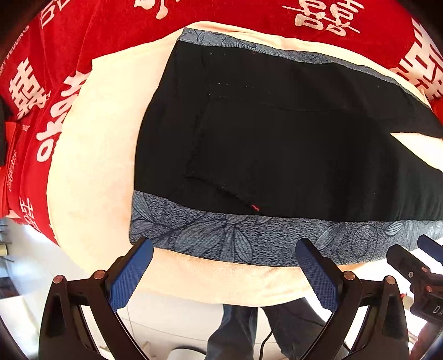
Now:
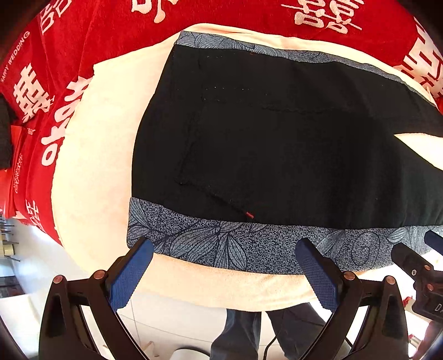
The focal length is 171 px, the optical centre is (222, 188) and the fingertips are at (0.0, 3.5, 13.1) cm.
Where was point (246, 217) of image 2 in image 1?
[252, 210]
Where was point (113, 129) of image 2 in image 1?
[114, 124]
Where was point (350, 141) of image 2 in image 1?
[349, 140]
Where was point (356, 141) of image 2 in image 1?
[355, 140]
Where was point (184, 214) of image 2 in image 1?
[190, 207]
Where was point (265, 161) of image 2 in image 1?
[270, 157]
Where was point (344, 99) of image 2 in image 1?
[343, 99]
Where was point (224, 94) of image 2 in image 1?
[228, 92]
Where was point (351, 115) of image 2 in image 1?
[349, 115]
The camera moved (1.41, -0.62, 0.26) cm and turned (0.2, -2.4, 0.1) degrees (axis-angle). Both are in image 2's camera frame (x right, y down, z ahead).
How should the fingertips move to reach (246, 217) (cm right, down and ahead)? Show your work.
Same point in image 1: (252, 210)
Lens distortion: small
Without the rotation = (252, 210) rotated by (-0.2, 2.4, -0.1) degrees = (259, 211)
Parallax in x = 259 - 246 = 13 px
Pixels from centre = 259 - 222 = 37 px
Depth = (focal length × move right - pixels from centre × move ahead) / parallax = (171 × 1.41 - 37 × 0.26) / 13 = (241.11 - 9.62) / 13 = 231.49 / 13 = 17.8 cm
Right of the camera ≈ 2.6 cm
Down from the camera ≈ 3.2 cm
Offset = (right, down, depth) - fingertips = (2.6, 3.2, 17.8) - (0.0, 3.5, 13.1) = (2.6, -0.3, 4.7) cm
Between the fingers? no
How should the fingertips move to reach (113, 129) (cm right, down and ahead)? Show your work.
Same point in image 1: (114, 124)
Lens distortion: noticeable, but triangulation still works here
Without the rotation = (114, 124) rotated by (-0.2, 2.4, -0.1) degrees = (124, 126)
Parallax in x = 124 - 113 = 11 px
Pixels from centre = 124 - 222 = -98 px
Depth = (focal length × move right - pixels from centre × move ahead) / parallax = (171 × 1.41 - (-98) × 0.26) / 11 = (241.11 - (-25.48)) / 11 = 266.59 / 11 = 24.2 cm
Right of the camera ≈ -19.0 cm
Down from the camera ≈ -10.3 cm
Offset = (right, down, depth) - fingertips = (-19.0, -10.3, 24.2) - (0.0, 3.5, 13.1) = (-19.0, -13.8, 11.1) cm
Between the fingers? no
